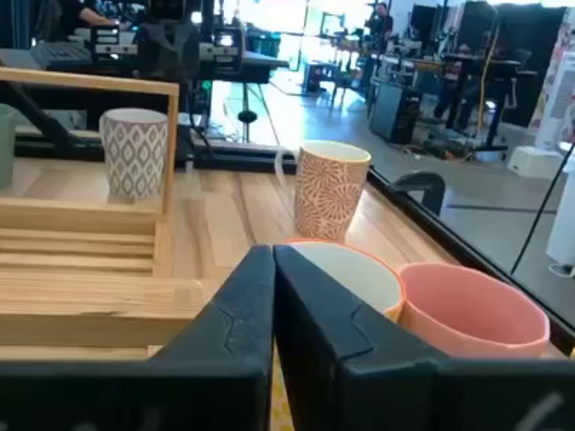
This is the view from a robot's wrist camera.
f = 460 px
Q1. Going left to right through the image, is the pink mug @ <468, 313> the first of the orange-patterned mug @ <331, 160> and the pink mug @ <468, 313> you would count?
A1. no

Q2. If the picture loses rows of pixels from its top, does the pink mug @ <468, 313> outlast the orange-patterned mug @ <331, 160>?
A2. yes

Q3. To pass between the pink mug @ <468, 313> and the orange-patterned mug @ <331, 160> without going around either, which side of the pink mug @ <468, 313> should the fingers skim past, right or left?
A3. left

